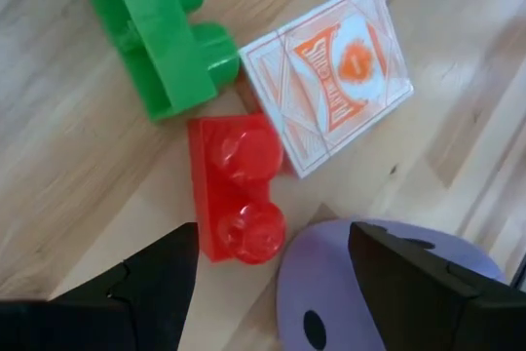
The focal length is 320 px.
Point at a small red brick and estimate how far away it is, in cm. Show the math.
Pixel: (235, 189)
Endpoints: (233, 116), (241, 261)
Size in pixels = √((241 − 233)² + (261 − 116)²) = 145 px
Actual size ≈ 5.7 cm
Distance = focal length × actual size ÷ size in pixels = 320 × 5.7 ÷ 145 = 12.6 cm
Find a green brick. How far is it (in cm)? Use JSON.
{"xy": [170, 54], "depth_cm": 10.6}
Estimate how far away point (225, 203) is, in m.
0.126
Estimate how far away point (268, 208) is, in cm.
12.5
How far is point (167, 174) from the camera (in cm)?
14.1
